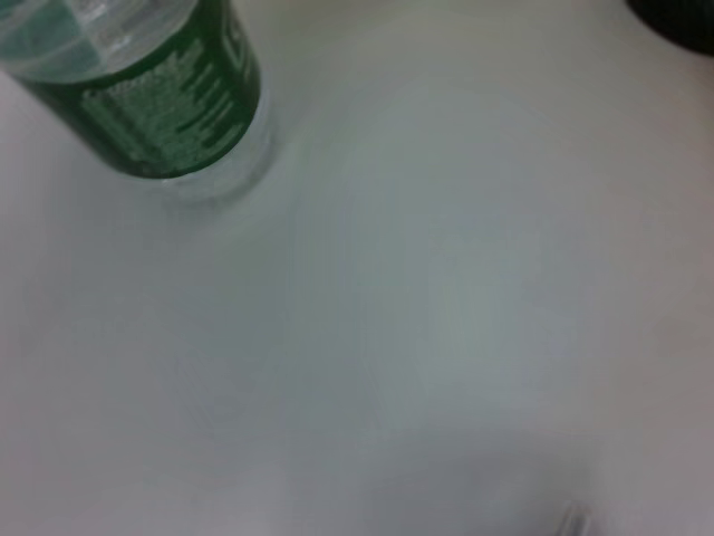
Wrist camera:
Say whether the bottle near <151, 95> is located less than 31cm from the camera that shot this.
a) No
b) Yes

b

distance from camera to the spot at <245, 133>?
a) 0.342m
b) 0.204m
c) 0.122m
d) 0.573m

b

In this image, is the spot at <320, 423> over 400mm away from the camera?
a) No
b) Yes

a

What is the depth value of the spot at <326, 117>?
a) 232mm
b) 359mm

a

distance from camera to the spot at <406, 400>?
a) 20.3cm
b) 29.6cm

a

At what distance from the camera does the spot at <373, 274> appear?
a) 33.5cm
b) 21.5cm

b

